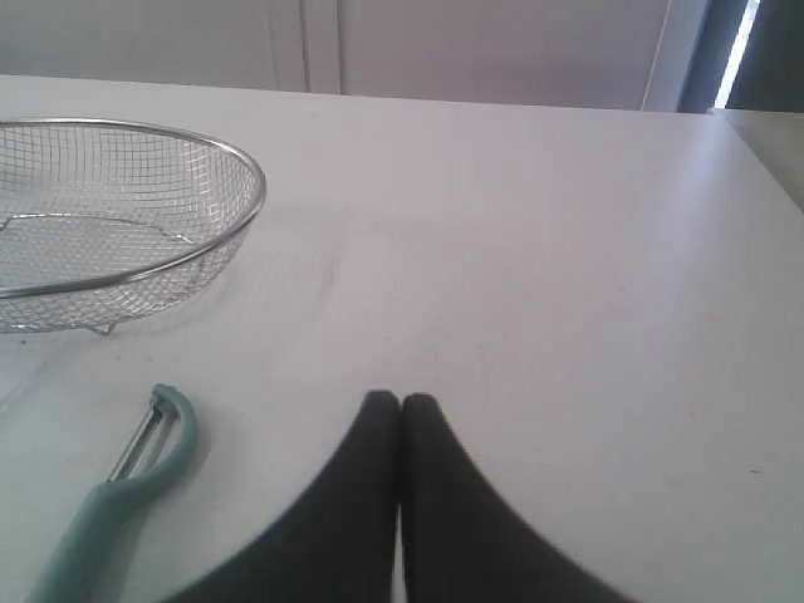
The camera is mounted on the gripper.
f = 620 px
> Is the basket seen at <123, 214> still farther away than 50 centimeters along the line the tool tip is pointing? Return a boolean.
false
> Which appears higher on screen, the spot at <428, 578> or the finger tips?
the finger tips
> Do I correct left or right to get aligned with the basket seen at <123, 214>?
left
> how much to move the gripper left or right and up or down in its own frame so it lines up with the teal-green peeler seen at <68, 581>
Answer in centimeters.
11.9 centimeters left and 11.0 centimeters down
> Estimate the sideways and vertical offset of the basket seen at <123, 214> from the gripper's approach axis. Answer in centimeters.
20.2 centimeters left and 4.6 centimeters down
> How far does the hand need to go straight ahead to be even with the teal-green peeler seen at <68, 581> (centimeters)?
about 7.3 centimeters
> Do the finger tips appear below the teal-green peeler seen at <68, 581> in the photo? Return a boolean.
false
